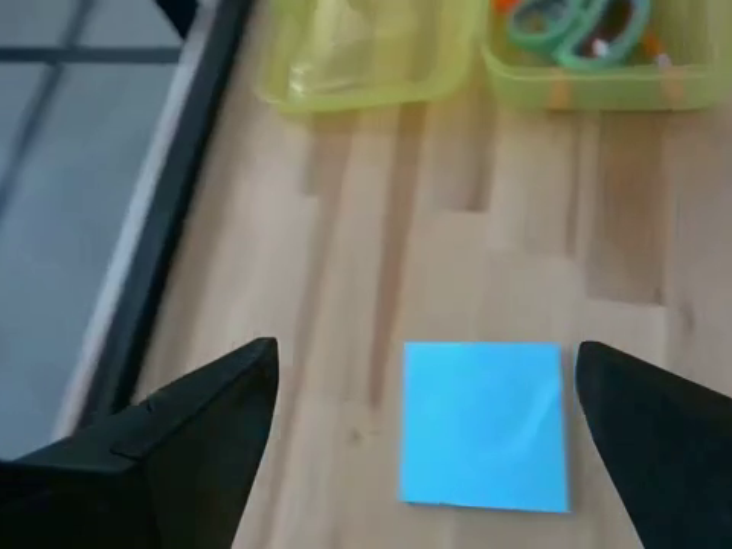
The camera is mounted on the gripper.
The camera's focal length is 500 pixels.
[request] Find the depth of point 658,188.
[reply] 10 inches
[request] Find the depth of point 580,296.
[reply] 10 inches
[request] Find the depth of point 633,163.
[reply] 10 inches
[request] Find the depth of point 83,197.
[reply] 58 inches
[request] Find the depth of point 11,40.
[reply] 71 inches
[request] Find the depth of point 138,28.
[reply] 66 inches
